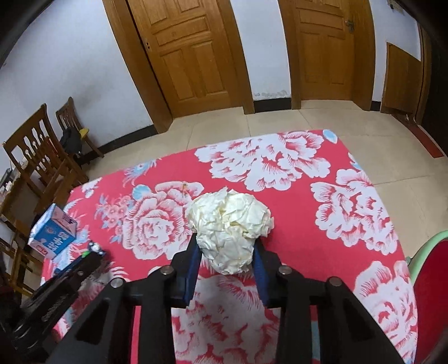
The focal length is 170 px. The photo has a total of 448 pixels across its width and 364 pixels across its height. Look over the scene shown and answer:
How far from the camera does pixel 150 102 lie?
135.9 centimetres

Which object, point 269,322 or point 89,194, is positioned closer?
point 269,322

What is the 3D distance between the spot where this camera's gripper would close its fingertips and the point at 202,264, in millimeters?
35

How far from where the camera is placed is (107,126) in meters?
1.484

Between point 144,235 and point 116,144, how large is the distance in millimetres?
2030

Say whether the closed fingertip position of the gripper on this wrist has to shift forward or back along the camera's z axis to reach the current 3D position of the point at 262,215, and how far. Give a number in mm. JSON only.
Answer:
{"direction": "back", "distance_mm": 19}

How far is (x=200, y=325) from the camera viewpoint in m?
0.108

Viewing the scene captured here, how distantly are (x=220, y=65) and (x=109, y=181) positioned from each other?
152.0 cm

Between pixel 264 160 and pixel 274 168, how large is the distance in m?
0.019

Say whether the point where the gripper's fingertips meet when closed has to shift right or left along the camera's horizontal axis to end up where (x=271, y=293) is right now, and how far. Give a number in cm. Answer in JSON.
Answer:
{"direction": "right", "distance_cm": 1.9}

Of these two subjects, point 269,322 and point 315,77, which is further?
point 315,77

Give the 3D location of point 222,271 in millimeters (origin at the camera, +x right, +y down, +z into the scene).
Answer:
(-1, 51, 108)

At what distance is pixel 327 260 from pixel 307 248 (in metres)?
0.022

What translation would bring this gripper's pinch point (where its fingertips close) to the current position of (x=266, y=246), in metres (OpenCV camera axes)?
(0.035, 0.009, 0.011)

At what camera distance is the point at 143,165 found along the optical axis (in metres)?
0.271

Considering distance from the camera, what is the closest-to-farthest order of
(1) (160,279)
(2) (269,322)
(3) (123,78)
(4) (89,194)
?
(1) (160,279)
(2) (269,322)
(4) (89,194)
(3) (123,78)

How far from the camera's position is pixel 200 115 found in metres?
1.644

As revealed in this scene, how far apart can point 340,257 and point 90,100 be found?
212.8cm

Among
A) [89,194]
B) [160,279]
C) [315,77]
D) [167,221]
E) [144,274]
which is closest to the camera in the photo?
[160,279]

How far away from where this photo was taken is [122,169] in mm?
1410

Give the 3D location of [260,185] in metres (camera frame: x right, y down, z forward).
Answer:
(0.040, -0.010, 0.185)

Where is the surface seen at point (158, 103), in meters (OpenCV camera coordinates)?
(-0.671, -0.917, 1.468)

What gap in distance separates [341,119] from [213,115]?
1233 mm

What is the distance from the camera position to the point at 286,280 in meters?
0.068

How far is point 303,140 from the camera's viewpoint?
0.220 m

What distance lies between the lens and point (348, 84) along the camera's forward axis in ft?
3.996

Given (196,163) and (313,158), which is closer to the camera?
(313,158)
